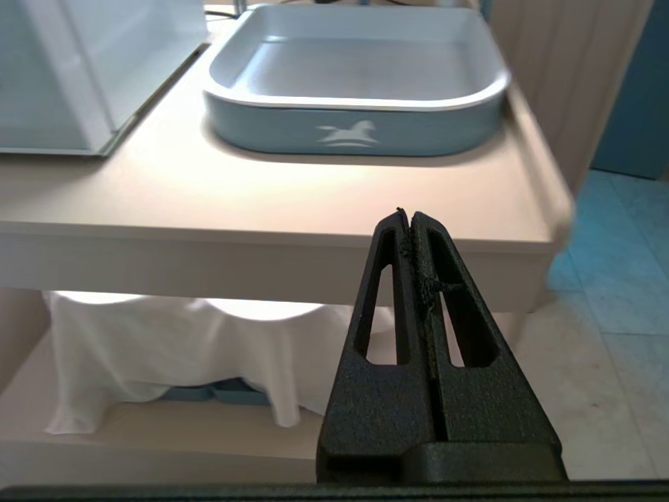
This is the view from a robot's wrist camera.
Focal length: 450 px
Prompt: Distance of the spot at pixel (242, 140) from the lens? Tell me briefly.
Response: About 48.1 centimetres.

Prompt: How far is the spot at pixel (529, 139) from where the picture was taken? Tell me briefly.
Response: Maybe 43.2 centimetres.

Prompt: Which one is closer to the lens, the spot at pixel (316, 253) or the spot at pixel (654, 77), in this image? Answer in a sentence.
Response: The spot at pixel (316, 253) is closer.

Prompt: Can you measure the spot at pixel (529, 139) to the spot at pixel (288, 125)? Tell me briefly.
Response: Roughly 23.9 centimetres.

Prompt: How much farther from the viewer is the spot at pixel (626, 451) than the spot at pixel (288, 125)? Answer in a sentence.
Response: The spot at pixel (626, 451) sits 63.5 centimetres further back.

